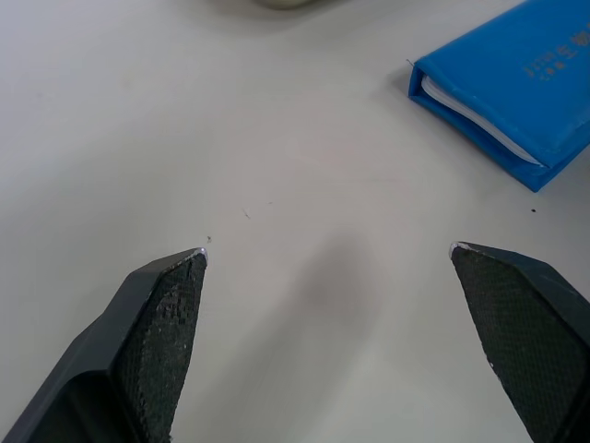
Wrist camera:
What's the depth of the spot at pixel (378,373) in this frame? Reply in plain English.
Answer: The z-distance from the camera to the spot at pixel (378,373) is 0.126 m.
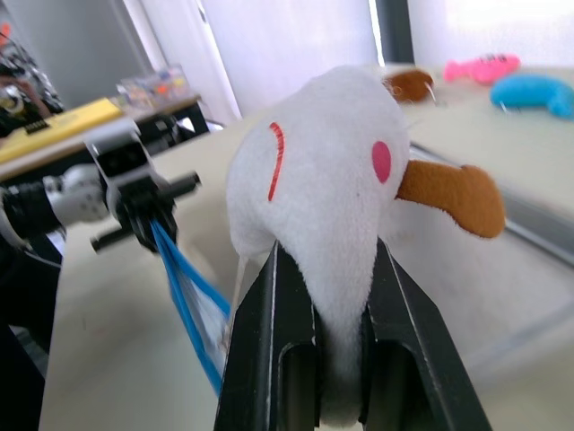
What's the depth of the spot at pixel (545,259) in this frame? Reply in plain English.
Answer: The z-distance from the camera to the spot at pixel (545,259) is 0.264 m.
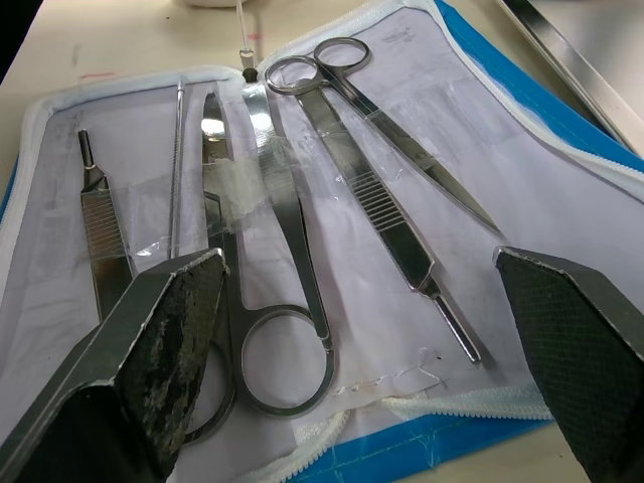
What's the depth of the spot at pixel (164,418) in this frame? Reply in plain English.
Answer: The z-distance from the camera to the spot at pixel (164,418) is 0.064 m.
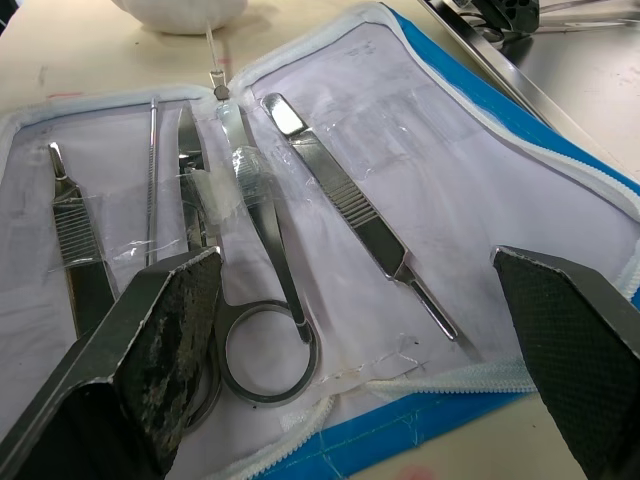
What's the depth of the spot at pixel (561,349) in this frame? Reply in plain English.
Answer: The z-distance from the camera to the spot at pixel (561,349) is 0.071 m.
